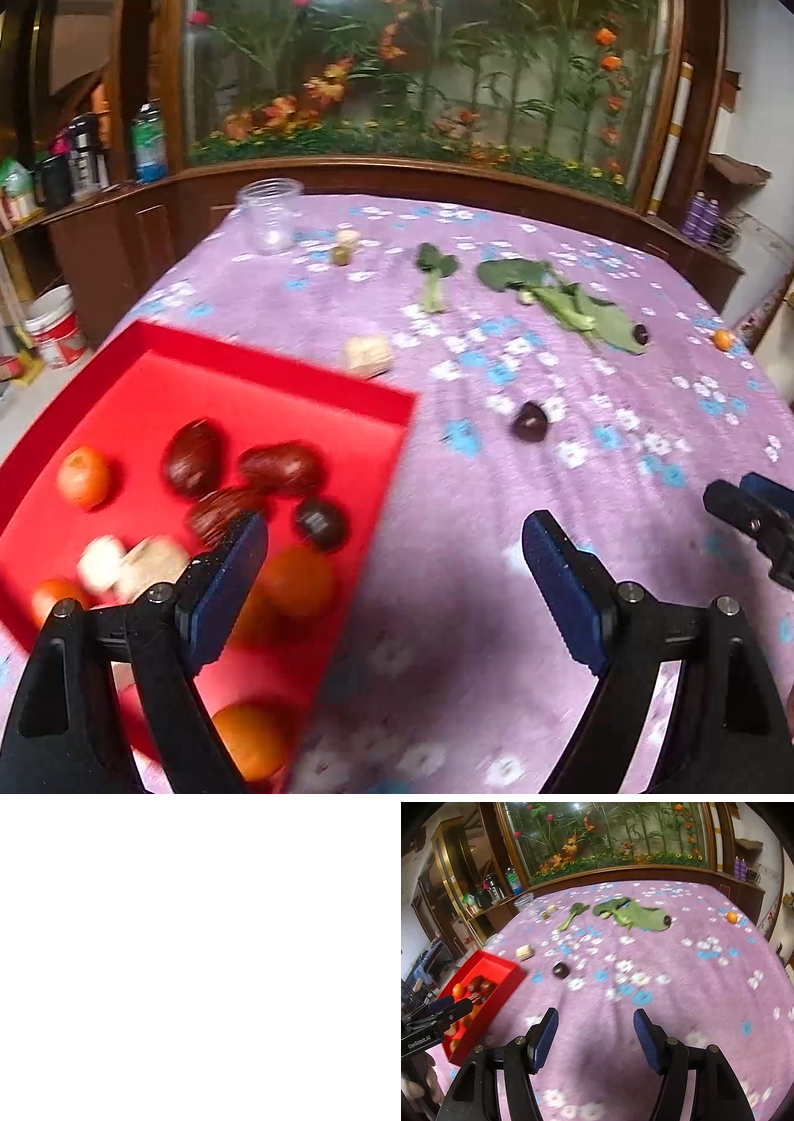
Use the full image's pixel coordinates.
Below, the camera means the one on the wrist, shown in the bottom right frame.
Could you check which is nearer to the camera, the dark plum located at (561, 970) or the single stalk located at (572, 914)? The dark plum sits closer.
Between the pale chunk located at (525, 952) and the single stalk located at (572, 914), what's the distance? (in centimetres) Looks like 17.9 centimeters.
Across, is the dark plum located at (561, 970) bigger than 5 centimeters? No
